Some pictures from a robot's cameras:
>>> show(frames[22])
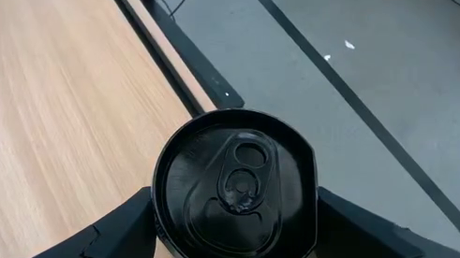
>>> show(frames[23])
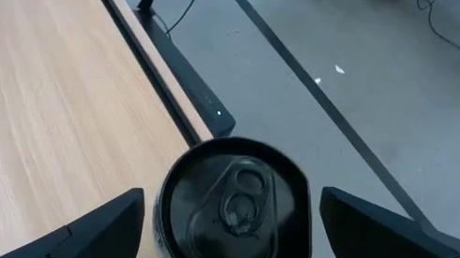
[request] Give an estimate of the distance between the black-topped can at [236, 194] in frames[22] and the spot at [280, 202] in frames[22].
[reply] 0.014 m
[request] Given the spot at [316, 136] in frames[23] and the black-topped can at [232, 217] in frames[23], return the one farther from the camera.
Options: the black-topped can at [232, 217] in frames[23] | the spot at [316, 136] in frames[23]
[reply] the spot at [316, 136] in frames[23]
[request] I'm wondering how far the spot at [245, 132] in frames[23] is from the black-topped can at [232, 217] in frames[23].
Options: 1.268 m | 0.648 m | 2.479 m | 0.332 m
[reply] 1.268 m
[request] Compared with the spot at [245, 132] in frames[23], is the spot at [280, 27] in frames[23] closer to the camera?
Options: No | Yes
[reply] No
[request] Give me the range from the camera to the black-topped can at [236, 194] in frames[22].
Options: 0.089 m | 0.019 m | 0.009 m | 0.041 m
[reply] 0.089 m
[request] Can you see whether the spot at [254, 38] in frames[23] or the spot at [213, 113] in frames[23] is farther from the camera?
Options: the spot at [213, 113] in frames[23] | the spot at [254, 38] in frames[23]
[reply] the spot at [254, 38] in frames[23]
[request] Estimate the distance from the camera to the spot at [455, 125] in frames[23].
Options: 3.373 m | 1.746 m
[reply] 1.746 m
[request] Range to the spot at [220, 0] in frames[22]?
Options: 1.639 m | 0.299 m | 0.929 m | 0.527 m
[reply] 1.639 m
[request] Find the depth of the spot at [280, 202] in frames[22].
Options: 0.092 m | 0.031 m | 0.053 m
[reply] 0.092 m
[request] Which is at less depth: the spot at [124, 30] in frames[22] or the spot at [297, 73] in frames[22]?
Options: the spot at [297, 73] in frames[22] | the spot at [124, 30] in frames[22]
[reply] the spot at [124, 30] in frames[22]
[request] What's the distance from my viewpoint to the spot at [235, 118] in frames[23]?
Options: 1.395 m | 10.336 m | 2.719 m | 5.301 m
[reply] 1.395 m
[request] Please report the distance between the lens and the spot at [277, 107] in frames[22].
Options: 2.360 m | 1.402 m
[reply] 1.402 m
